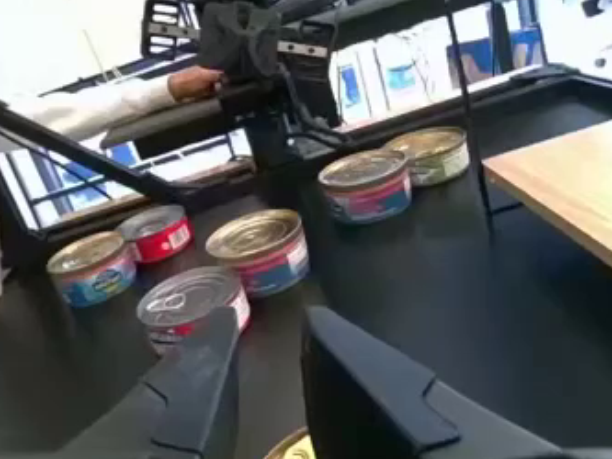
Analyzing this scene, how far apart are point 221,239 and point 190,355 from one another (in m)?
0.46

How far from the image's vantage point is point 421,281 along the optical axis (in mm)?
455

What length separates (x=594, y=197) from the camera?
41.1cm

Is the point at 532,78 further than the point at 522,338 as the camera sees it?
Yes

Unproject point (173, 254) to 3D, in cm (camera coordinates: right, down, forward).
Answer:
(-14.4, 2.7, 63.7)

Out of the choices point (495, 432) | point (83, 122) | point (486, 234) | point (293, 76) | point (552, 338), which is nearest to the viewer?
point (495, 432)

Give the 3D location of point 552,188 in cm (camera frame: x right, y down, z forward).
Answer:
(16.6, -2.8, 43.7)

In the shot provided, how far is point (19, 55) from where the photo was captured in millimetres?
2573

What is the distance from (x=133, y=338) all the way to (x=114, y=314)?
0.06 metres

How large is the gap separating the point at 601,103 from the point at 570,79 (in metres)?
0.07

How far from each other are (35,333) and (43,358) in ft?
0.20

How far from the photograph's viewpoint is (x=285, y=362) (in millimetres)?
405

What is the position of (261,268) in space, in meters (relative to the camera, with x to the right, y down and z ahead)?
(-0.038, 0.033, 0.493)

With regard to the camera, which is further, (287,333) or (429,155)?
(429,155)

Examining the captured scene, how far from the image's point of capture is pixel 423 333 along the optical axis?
1.305 ft

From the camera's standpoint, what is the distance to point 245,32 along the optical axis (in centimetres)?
52.5

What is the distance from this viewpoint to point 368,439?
0.07 m

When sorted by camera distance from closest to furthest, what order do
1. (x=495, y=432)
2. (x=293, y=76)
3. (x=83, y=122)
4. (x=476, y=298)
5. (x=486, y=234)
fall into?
(x=495, y=432)
(x=476, y=298)
(x=486, y=234)
(x=293, y=76)
(x=83, y=122)

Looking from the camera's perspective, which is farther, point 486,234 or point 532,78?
point 532,78

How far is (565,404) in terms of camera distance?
316 mm

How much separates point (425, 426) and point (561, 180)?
16.39 inches

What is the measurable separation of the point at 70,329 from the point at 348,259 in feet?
0.87

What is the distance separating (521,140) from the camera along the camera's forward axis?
66.3 cm
